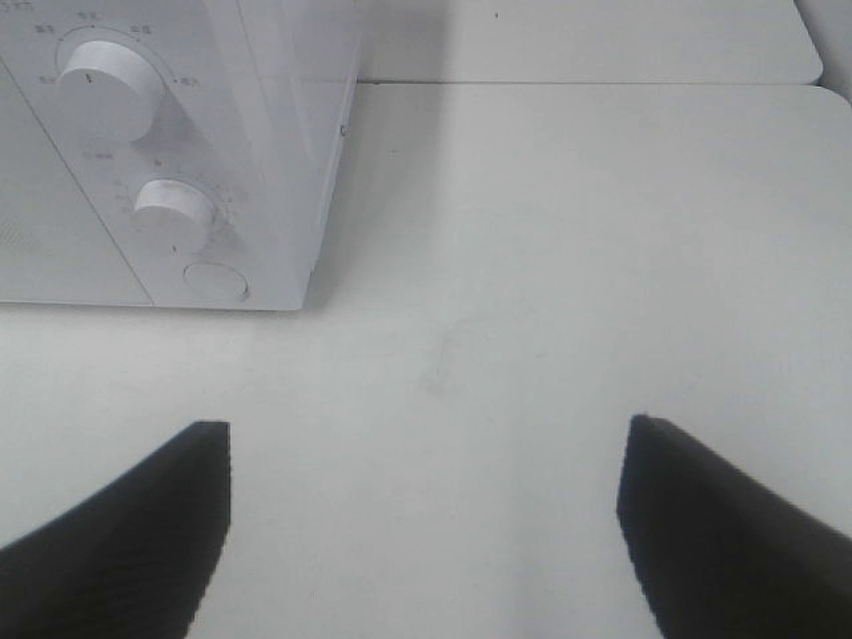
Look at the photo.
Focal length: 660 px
* **fingertip plane to the microwave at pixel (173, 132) (inches):** 8.1
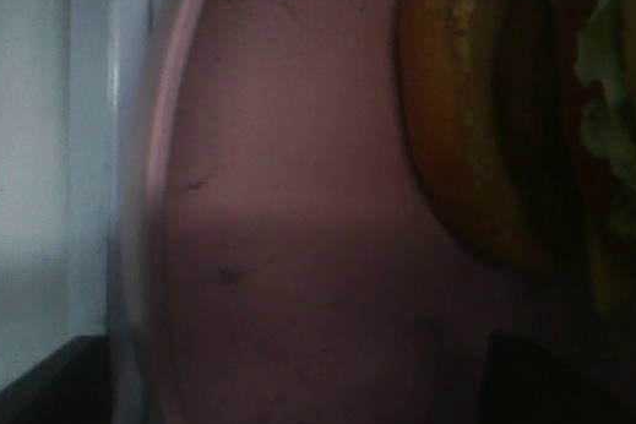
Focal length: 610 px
* **fingertip plane to the burger (inches):** 1.5
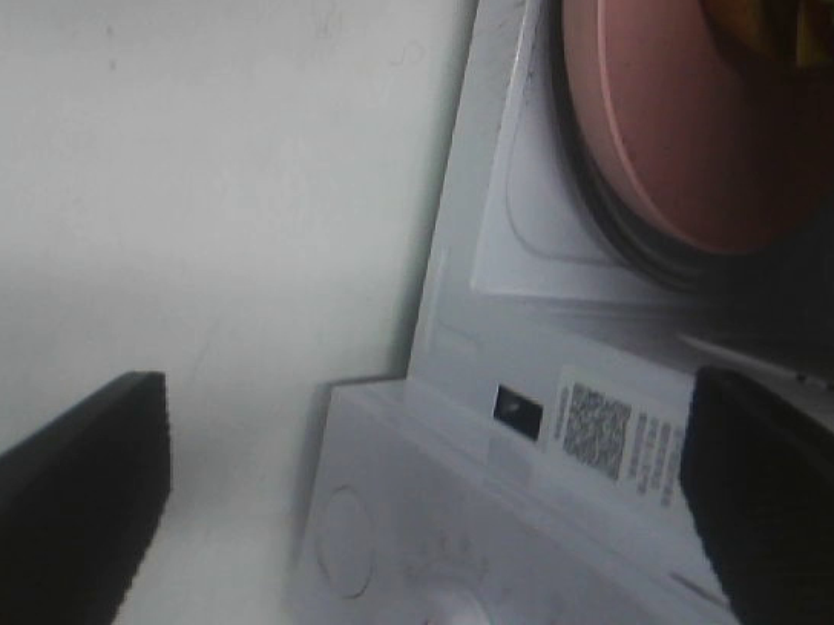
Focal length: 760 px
* **fingertip plane to the round button at pixel (344, 541) (inches):** 4.7
